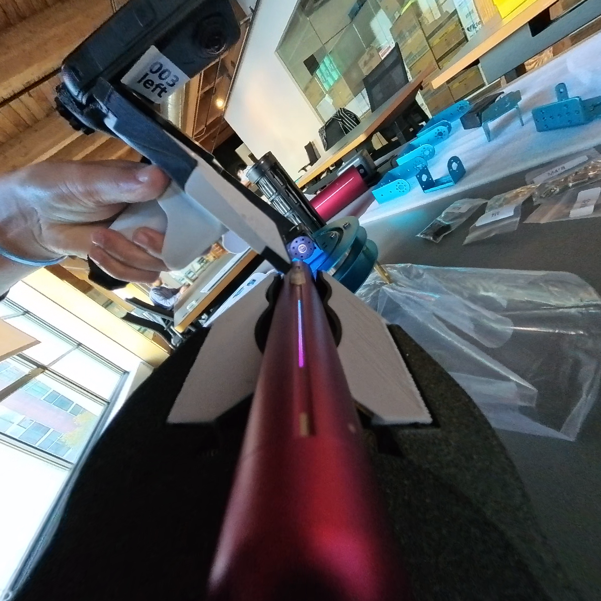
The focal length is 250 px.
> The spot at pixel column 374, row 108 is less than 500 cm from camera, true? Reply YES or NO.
YES
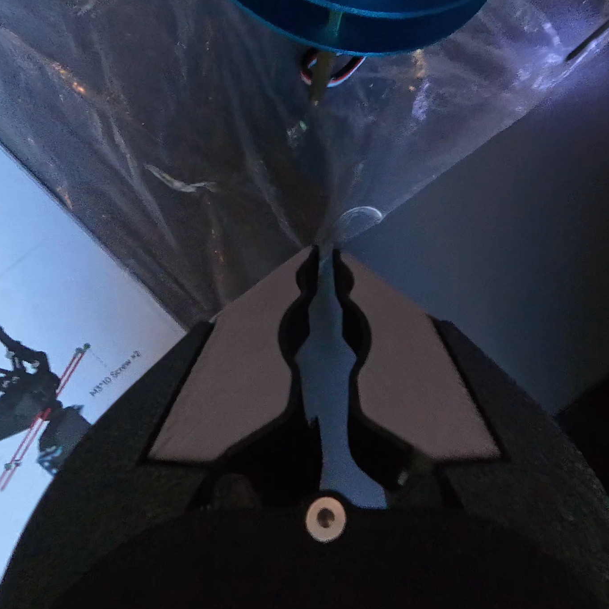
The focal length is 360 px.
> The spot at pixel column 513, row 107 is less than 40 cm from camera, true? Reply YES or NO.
YES
